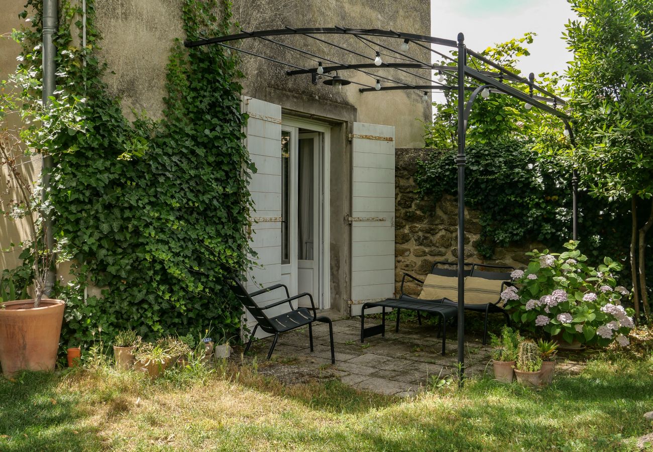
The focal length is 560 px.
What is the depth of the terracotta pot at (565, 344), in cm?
524.6
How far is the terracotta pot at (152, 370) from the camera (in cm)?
403.5
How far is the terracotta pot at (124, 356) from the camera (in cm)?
413.3
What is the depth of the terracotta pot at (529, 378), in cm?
396.3
